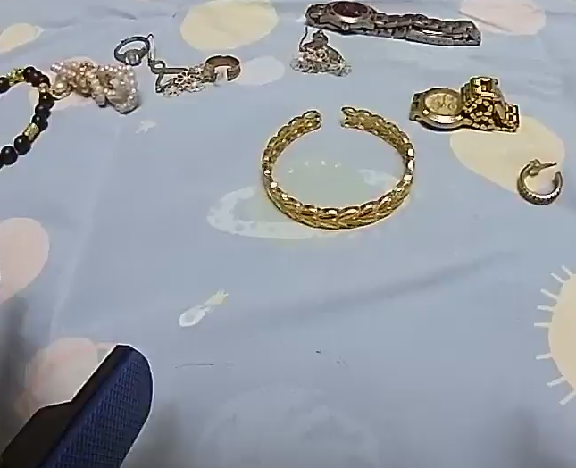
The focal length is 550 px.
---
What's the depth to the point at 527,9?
Around 26.8cm.
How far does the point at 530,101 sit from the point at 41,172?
Close to 22.4cm.
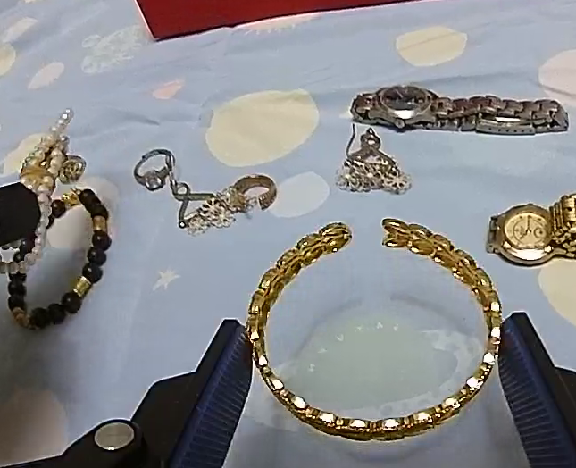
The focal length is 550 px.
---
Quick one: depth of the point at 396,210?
I'd estimate 19.7cm.
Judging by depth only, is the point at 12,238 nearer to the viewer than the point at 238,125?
Yes
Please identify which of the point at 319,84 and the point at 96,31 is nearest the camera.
I'd say the point at 319,84.
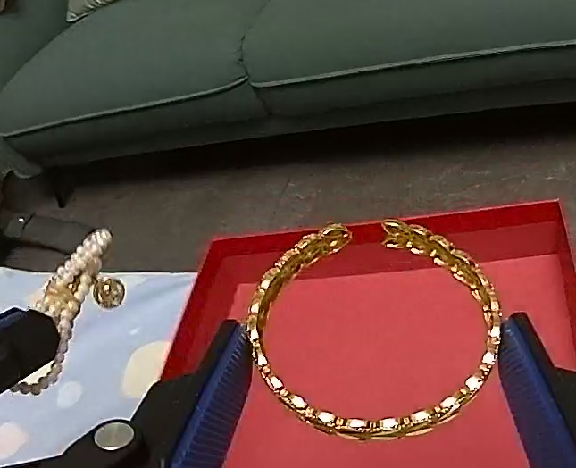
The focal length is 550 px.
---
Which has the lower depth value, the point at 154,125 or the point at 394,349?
The point at 394,349 is closest.
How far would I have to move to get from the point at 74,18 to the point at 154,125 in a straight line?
About 57.6cm apart.
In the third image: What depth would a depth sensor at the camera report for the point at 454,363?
Maybe 31.0cm.
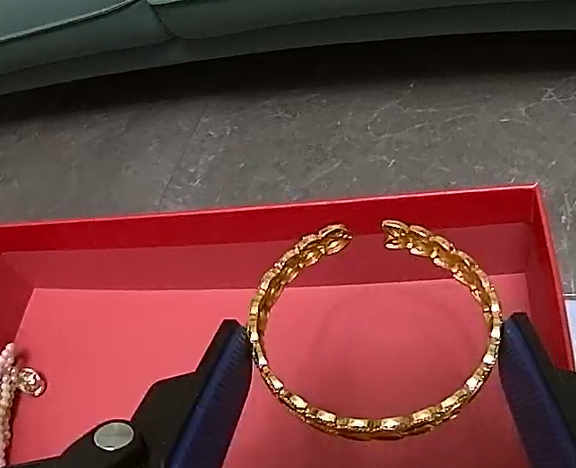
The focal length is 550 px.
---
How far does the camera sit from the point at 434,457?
About 16.5cm from the camera.
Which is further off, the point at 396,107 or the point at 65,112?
The point at 65,112 lies farther out.
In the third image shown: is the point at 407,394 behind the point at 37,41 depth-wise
No
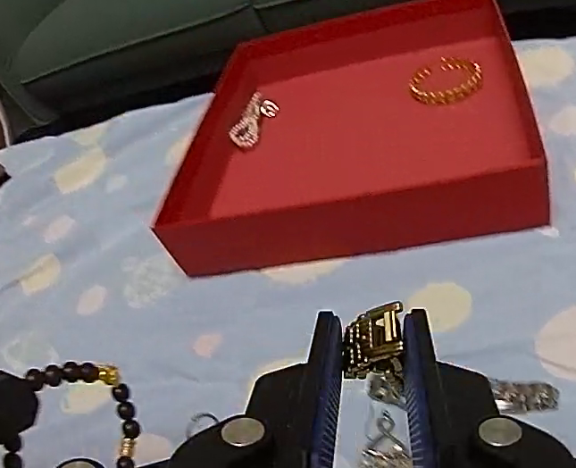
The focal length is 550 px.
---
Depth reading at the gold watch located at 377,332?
The gold watch located at 377,332 sits about 12.6cm away.
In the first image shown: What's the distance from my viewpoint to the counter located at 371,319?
That's 17.6cm.
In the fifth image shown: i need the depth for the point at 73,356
It's roughly 36.8cm from the lens.
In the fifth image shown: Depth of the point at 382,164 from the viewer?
Somewhere near 38.1cm.
